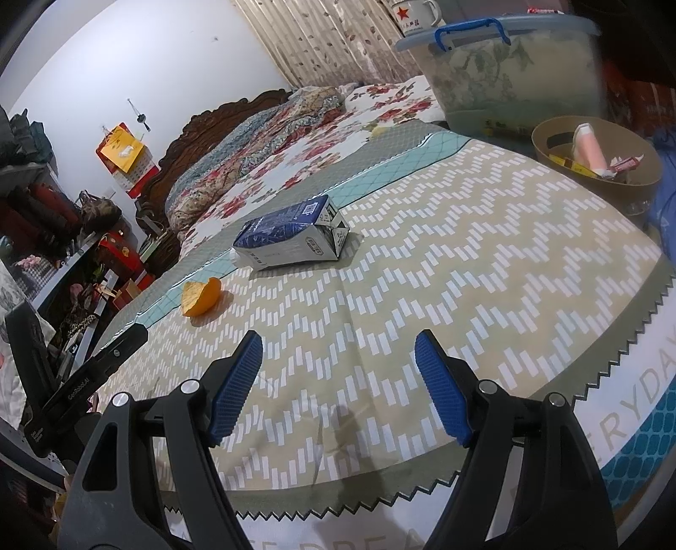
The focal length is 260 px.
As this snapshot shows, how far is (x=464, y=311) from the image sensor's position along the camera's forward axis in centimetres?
14.6

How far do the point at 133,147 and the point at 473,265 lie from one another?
254.9 centimetres

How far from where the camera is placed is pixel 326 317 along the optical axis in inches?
7.73

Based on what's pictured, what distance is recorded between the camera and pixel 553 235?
14.2cm

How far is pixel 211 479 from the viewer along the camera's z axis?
1.60 inches

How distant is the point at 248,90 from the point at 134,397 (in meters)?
2.549

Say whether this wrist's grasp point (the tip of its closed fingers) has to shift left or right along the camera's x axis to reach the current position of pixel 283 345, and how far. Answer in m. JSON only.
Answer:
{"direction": "left", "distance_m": 0.044}

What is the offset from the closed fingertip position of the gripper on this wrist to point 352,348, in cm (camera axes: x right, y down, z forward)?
(0.9, 1.4, 3.7)

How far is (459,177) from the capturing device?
0.817 feet

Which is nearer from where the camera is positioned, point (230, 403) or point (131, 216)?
point (230, 403)

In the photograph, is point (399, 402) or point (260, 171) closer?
point (399, 402)

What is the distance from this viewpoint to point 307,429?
0.453ft

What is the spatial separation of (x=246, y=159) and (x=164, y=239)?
3.017ft

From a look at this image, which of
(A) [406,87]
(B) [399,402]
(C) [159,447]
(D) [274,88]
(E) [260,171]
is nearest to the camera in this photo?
(B) [399,402]

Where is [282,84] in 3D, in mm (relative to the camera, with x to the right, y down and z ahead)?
(-531, -1811, 2001)

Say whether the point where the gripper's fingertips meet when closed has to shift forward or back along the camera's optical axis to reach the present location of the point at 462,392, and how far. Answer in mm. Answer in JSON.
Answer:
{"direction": "back", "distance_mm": 59}

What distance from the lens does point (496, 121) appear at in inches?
15.91

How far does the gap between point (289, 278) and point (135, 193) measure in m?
2.408

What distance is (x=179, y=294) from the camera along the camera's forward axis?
388 mm

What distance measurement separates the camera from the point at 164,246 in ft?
5.448

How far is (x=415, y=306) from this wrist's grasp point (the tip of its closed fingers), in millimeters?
64

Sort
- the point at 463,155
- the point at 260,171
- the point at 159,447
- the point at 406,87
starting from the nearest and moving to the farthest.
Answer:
the point at 159,447, the point at 463,155, the point at 406,87, the point at 260,171

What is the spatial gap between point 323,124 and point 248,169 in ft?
1.641

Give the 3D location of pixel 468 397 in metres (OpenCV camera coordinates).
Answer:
(0.041, 0.039, 0.068)

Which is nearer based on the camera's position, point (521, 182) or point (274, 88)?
point (521, 182)

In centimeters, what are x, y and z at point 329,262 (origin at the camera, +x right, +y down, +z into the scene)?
(-0.7, -0.9, 24.3)

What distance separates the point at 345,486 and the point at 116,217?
2.502 meters
